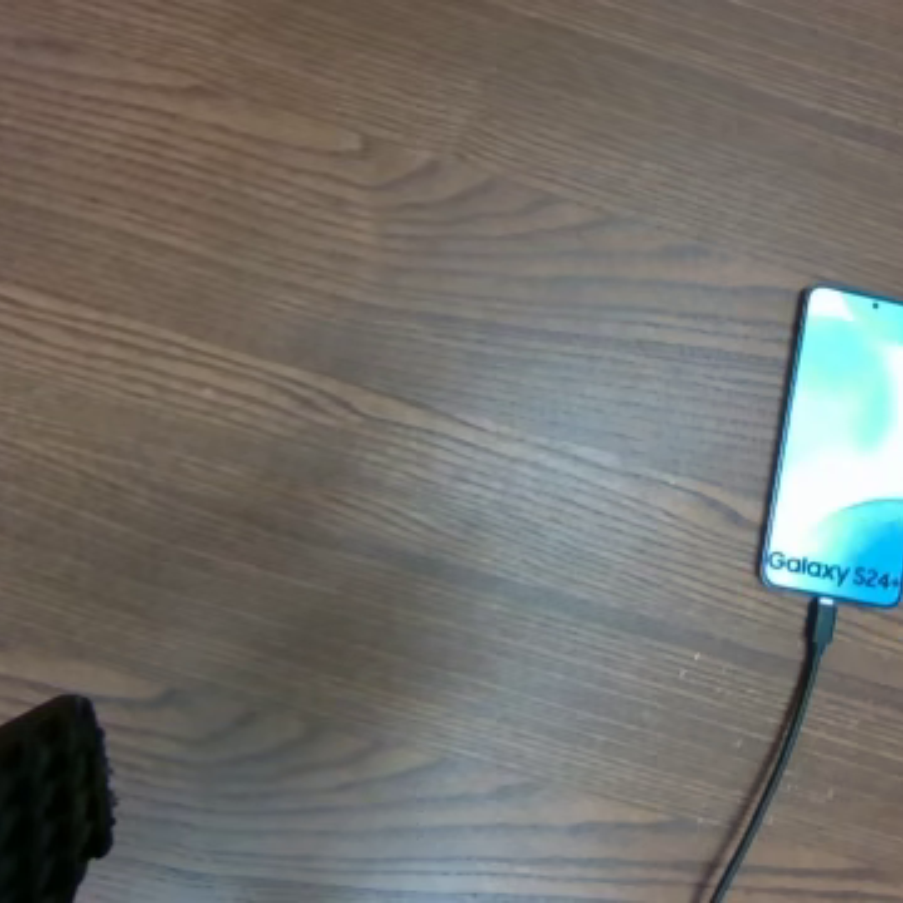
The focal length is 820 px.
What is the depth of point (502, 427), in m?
0.41
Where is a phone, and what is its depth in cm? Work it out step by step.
Location: (851, 452)
Edge pixels: (827, 595), (877, 296)
Apparent size = √((877 − 827)² + (595 − 296)²) = 303 px
Physical size ≈ 15.6 cm
Distance = focal length × physical size / apparent size = 820 × 15.6 / 303 = 42.2 cm
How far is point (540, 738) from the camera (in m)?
0.40
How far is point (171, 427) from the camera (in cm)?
39.0
